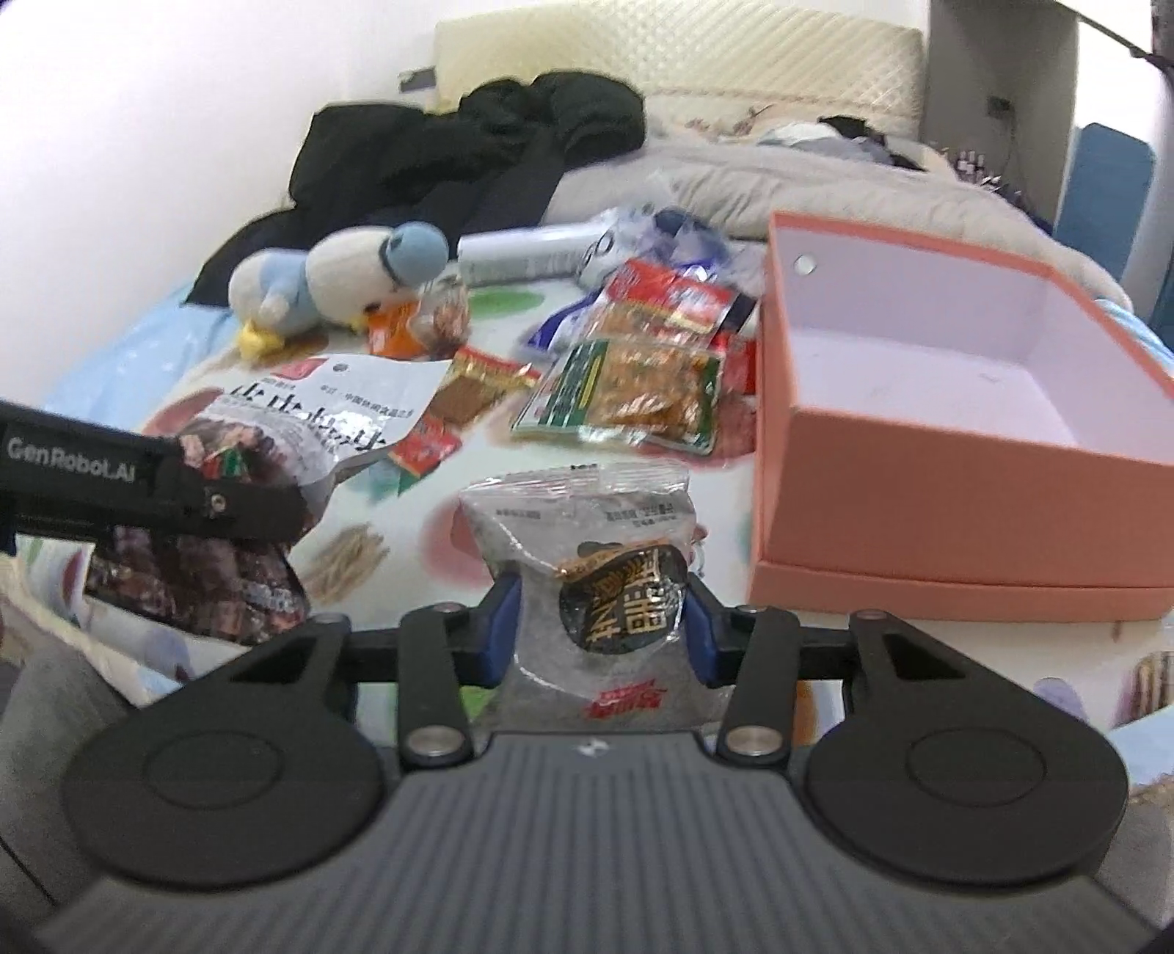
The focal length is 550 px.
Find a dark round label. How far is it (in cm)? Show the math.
Position in the image: (621, 604)
Endpoints: (623, 549), (623, 653)
Size in pixels = 653 - 549 = 104 px
Actual size: about 2.7 cm
Distance = focal length * actual size / size in pixels = 550 * 2.7 / 104 = 14.3 cm
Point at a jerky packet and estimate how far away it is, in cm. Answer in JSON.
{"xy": [596, 541], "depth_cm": 14.2}
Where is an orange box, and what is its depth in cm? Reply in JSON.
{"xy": [968, 439], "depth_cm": 17.4}
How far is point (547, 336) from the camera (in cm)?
47.5
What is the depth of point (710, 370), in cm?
39.8
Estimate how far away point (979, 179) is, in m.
1.455
